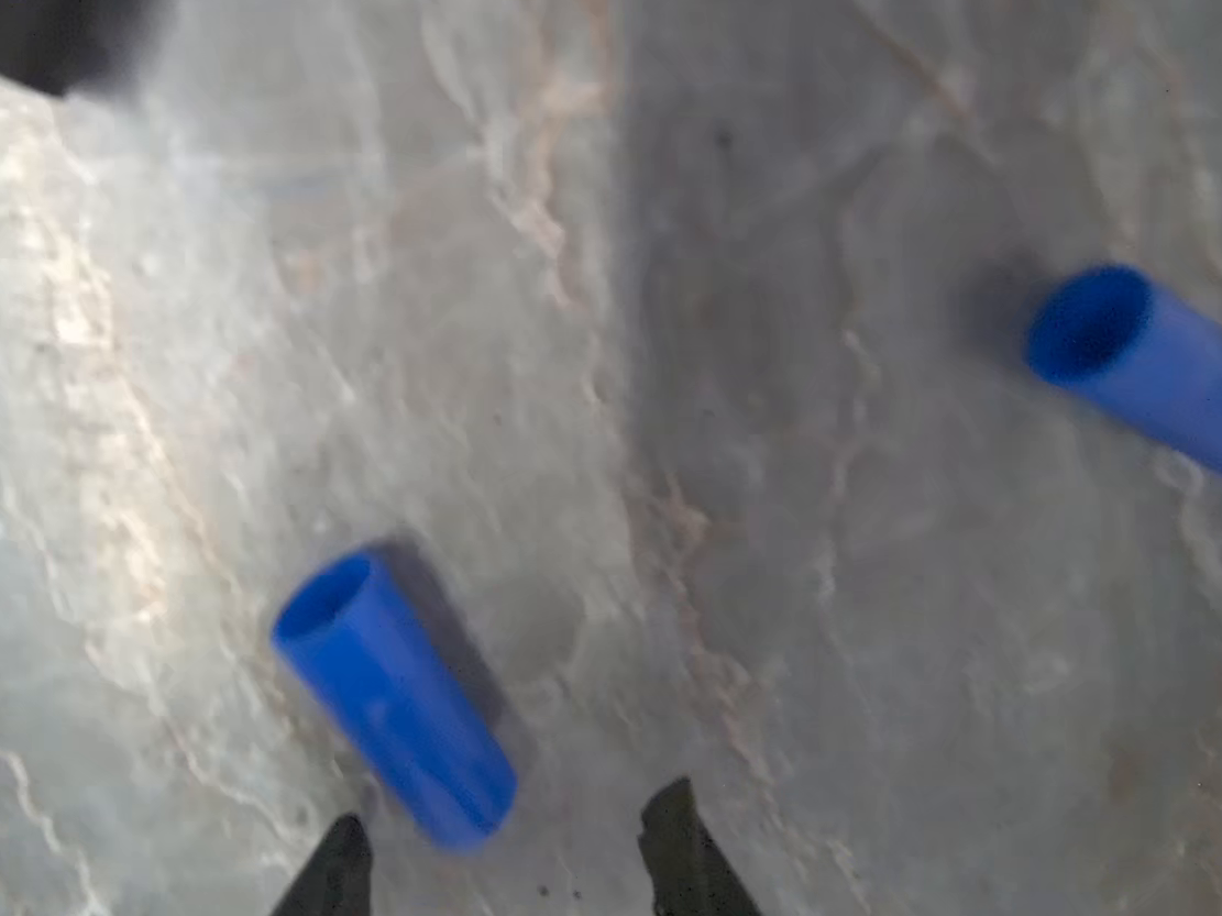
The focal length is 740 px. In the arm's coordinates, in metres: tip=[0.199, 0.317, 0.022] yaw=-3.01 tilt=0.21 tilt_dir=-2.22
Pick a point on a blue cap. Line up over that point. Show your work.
Blue cap: at (1121, 343)
Spot straight below the gripper: (497, 806)
Error right in the picture: about 0.067 m
Error up in the picture: about 0.061 m
Picture right, in the arm's axes = (cos(yaw), sin(yaw)) = (cos(-3.01), sin(-3.01)) = (-0.991, -0.131)
Picture up, in the arm's axes = (-sin(yaw), cos(yaw)) = (0.131, -0.991)
Move = error right * picture right + error up * picture up = 0.067 * (-0.991, -0.131) + 0.061 * (0.131, -0.991) = (-0.058, -0.069) m
New position = tip + move = (0.199, 0.317) + (-0.058, -0.069) = (0.141, 0.248) m
Length of the move = sqrt((-0.058)^2 + (-0.069)^2) = 0.090 m
Lined up before the move (within 0.02 m)? 0.090 >= 0.02, so no
